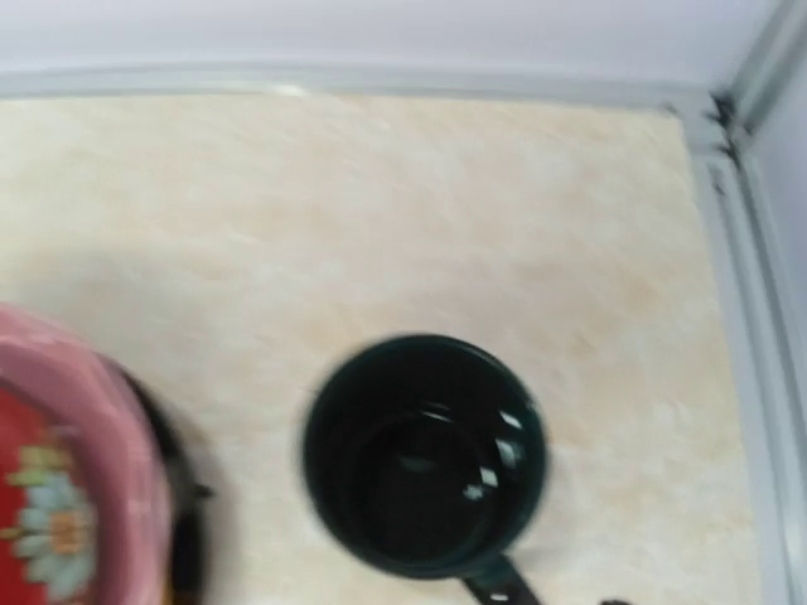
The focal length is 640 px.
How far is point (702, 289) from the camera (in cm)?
34.6
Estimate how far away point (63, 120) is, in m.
0.395
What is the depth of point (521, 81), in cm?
42.0
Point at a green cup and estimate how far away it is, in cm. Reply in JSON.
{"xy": [424, 444], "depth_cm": 30.3}
